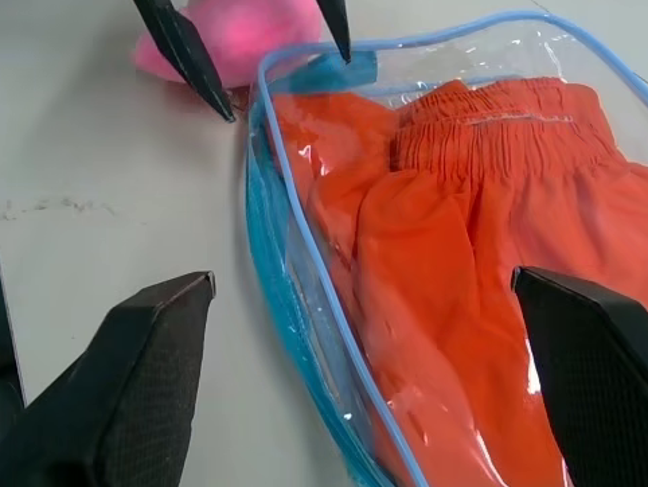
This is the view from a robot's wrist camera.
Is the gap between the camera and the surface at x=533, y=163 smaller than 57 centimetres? Yes
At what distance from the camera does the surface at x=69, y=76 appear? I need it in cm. 32 centimetres
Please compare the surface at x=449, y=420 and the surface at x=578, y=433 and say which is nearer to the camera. The surface at x=578, y=433
